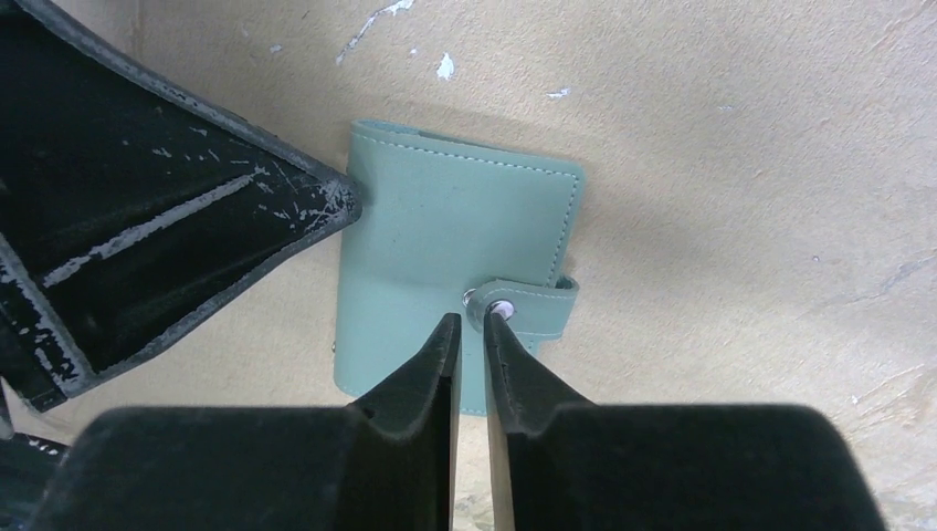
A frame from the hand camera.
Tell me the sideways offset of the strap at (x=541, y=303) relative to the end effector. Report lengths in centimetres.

2.4 cm right

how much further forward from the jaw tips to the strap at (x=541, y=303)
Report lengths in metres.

0.014 m

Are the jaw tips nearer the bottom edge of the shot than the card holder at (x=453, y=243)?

yes

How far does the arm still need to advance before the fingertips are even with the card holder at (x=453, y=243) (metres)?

0.025 m

